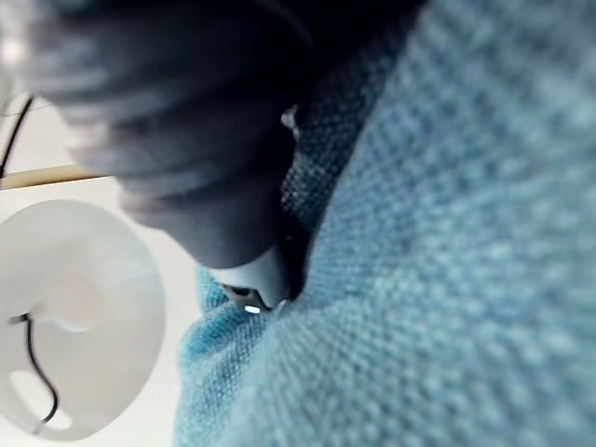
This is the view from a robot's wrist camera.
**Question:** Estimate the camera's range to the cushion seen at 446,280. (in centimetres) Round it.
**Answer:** Somewhere near 6 cm.

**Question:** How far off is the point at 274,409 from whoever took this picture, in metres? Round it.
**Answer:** 0.07 m or so.

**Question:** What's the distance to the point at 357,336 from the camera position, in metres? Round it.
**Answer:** It's roughly 0.07 m from the lens.

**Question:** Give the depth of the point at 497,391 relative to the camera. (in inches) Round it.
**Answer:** Close to 2 in.

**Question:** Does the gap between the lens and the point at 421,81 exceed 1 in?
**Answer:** yes

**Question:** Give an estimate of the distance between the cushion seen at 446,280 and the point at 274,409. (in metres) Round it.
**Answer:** roughly 0.05 m

